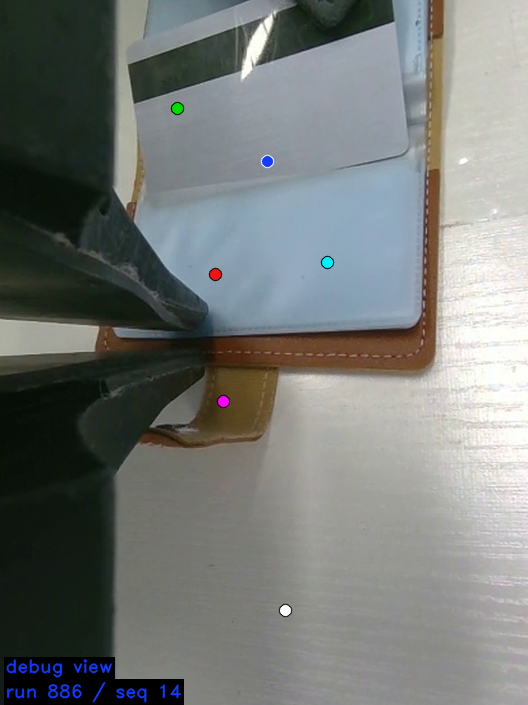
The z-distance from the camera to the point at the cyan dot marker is 14.0 cm.
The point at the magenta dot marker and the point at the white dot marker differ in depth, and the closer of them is the point at the white dot marker.
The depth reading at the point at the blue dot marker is 15.5 cm.
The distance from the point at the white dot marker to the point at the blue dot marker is 12.6 cm.
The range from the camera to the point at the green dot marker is 16.6 cm.
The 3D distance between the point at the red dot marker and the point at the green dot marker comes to 6.1 cm.
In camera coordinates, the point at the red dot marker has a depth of 15.3 cm.
